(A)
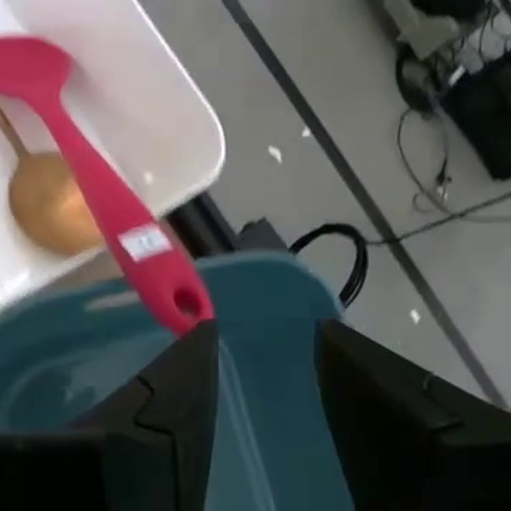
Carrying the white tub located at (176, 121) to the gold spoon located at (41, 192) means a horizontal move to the left in the frame.
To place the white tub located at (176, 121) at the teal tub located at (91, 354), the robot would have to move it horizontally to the left in the image.
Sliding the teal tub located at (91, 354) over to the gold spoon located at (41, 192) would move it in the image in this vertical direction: up.
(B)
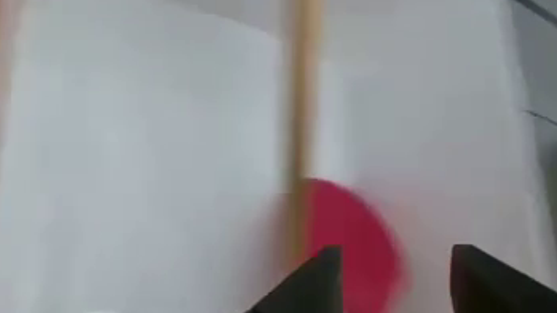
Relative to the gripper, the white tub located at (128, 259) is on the left.
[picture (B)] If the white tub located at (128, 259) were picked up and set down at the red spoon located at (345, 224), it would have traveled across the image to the right.
